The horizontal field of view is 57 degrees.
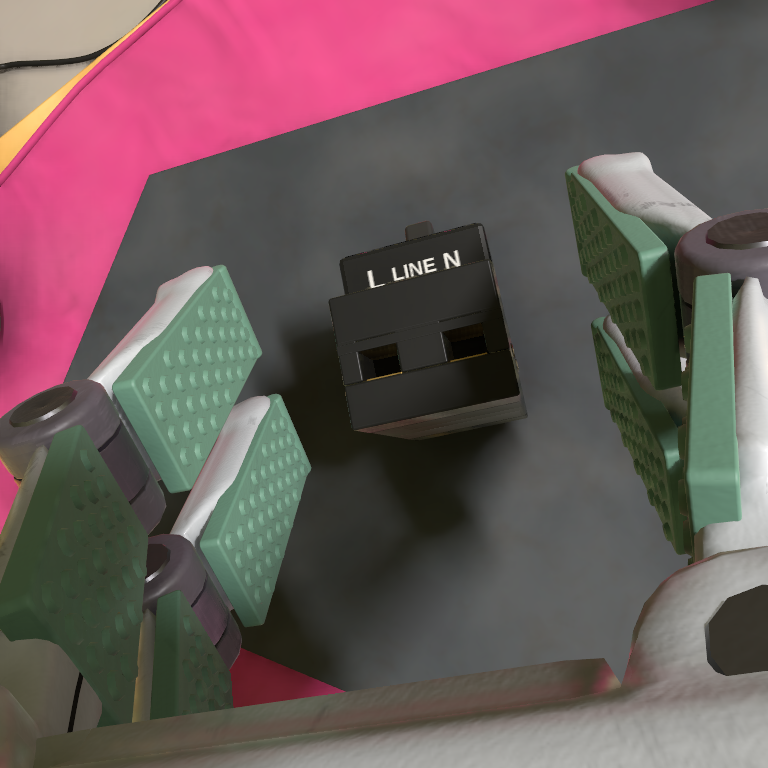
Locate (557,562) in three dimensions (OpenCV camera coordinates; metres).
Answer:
(0.047, 0.049, 0.193)

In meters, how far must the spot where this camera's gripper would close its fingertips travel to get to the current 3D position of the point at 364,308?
0.02

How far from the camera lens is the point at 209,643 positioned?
0.11 m

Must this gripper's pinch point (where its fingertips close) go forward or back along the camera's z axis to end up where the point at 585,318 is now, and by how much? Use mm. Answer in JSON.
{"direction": "forward", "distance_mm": 69}

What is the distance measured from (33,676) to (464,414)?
0.335 feet

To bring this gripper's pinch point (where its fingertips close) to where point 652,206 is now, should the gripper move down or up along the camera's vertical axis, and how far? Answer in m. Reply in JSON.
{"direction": "up", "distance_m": 0.022}

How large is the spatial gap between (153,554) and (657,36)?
0.19 m

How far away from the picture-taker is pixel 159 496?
0.10 metres

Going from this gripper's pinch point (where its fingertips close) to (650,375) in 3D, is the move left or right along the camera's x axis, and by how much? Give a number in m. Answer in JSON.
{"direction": "right", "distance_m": 0.029}

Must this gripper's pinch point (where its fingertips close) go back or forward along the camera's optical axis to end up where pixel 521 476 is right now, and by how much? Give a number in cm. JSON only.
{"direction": "forward", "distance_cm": 6.9}

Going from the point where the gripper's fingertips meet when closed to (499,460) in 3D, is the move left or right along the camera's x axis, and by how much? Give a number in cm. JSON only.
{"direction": "right", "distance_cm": 2.6}

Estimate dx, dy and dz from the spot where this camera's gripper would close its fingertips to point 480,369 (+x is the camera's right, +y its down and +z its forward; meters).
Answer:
(0.011, -0.001, 0.004)

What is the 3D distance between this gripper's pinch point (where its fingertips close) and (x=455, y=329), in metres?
0.01

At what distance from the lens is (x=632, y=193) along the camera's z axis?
10.1cm

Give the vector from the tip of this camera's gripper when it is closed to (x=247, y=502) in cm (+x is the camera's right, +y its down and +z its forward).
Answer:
(-3.1, 2.3, -0.6)

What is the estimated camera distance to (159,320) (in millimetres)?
115

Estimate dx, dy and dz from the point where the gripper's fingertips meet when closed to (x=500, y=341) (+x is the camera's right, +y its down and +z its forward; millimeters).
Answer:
(15, -6, 4)

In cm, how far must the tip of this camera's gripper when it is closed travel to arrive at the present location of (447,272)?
2.2

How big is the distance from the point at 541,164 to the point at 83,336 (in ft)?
0.51

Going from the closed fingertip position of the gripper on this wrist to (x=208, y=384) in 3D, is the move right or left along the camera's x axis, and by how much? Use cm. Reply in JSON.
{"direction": "left", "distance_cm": 3.6}
